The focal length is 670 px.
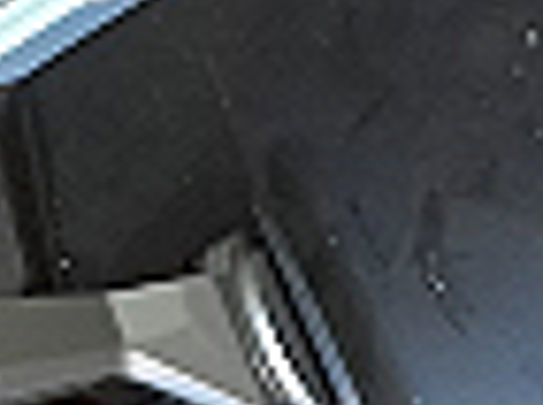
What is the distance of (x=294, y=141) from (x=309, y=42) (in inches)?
2.72

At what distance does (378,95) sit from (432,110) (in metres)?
0.04

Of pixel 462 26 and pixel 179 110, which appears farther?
pixel 179 110

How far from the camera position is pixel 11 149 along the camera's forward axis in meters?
0.54

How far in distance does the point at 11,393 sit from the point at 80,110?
1.274ft

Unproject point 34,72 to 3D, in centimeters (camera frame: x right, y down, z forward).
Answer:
(-21.0, -11.5, 59.1)

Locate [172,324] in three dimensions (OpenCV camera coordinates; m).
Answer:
(-0.043, 0.052, 0.283)

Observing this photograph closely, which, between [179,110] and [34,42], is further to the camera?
[34,42]

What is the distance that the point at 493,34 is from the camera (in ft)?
1.34

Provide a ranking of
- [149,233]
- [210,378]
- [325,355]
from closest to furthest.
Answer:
[210,378], [325,355], [149,233]

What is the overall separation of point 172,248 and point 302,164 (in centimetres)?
11.8

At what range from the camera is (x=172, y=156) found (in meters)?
0.50

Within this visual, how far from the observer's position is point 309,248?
0.42 metres

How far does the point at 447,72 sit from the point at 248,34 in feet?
0.46

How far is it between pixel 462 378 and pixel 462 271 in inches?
2.37

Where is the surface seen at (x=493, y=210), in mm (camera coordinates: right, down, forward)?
(127, 5, 387)

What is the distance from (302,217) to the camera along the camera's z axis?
425mm

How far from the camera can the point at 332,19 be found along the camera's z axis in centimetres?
44.9

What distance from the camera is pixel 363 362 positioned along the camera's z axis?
0.39m

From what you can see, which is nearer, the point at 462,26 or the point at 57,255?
the point at 462,26

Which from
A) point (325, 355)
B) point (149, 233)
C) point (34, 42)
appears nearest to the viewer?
point (325, 355)

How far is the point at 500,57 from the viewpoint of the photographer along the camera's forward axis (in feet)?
1.33

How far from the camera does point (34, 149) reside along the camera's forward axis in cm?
55.9
